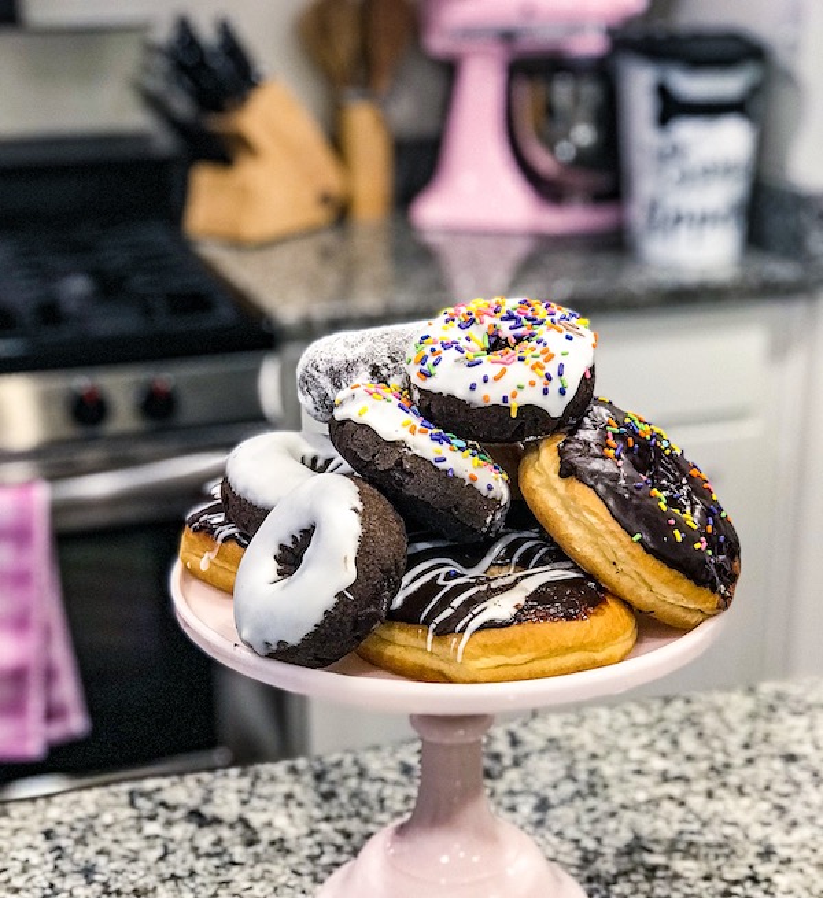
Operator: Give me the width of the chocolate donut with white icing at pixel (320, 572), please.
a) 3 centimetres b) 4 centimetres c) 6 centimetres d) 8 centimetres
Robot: d
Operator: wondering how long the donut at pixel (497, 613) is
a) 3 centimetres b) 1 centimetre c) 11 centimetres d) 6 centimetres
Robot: c
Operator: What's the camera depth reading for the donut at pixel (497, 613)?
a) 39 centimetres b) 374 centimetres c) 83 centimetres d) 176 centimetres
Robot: c
